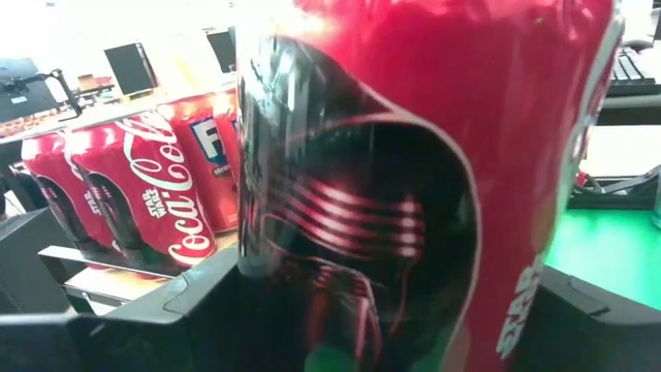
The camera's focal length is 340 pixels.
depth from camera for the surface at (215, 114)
About 26.0 centimeters from the camera.
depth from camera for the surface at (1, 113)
About 223.3 centimeters from the camera.
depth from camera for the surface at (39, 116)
About 249.8 centimeters from the camera.
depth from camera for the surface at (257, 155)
About 6.1 centimeters from the camera.
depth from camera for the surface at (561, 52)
About 4.5 centimeters from the camera.
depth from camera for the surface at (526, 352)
About 7.4 centimeters from the camera.
